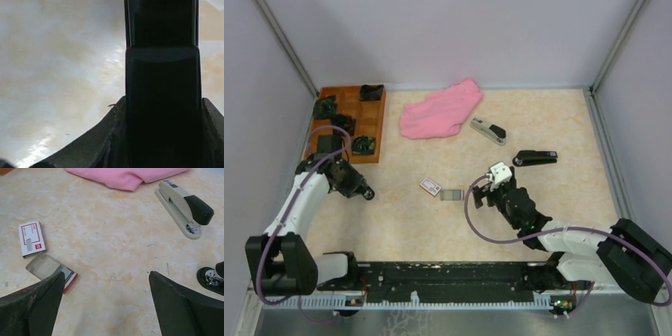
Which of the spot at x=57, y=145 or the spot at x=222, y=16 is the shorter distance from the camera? The spot at x=222, y=16, by the look of it.
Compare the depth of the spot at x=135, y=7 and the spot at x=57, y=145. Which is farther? The spot at x=57, y=145, by depth.
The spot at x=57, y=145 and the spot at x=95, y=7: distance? Approximately 4.6 inches.
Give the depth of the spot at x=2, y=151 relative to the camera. Roughly 10.3 inches from the viewpoint.
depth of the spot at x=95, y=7 It's 8.1 inches away.
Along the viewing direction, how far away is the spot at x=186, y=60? The spot at x=186, y=60 sits about 4.2 inches away.
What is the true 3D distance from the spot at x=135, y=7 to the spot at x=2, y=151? roughly 7.7 inches
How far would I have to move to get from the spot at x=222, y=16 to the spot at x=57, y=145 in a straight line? 6.3 inches or so.
